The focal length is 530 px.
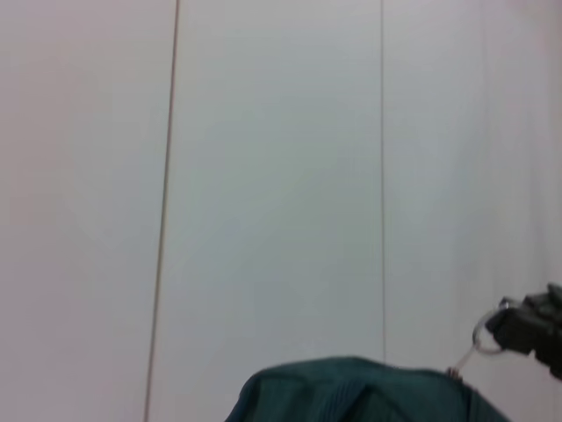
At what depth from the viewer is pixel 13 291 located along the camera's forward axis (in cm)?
42.2

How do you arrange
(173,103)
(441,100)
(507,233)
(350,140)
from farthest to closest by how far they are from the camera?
(507,233)
(441,100)
(350,140)
(173,103)

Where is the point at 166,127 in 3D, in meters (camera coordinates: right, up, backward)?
(-0.110, 0.087, -0.541)

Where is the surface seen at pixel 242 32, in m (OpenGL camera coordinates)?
(-0.038, 0.213, -0.633)

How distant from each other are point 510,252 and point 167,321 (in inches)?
32.76

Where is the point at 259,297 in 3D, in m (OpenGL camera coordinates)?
(-0.018, -0.095, -0.606)

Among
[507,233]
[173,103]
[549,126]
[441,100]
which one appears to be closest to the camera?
[173,103]

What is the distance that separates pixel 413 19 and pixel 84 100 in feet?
2.126

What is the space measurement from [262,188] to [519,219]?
0.757 meters

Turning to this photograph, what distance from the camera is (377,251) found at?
0.777m

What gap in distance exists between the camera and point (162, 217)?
528 millimetres

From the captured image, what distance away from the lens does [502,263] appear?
42.25 inches

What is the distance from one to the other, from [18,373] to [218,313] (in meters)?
0.200

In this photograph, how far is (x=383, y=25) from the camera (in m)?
0.858

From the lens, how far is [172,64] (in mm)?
555

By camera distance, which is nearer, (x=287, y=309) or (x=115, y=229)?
(x=115, y=229)

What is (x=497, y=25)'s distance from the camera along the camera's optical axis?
1204 mm

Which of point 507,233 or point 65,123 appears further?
point 507,233

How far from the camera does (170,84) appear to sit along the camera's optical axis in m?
0.550

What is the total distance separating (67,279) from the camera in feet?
1.486

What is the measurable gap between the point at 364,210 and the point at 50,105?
0.453 metres

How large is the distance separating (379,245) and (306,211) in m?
0.162

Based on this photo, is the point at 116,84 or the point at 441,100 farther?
the point at 441,100
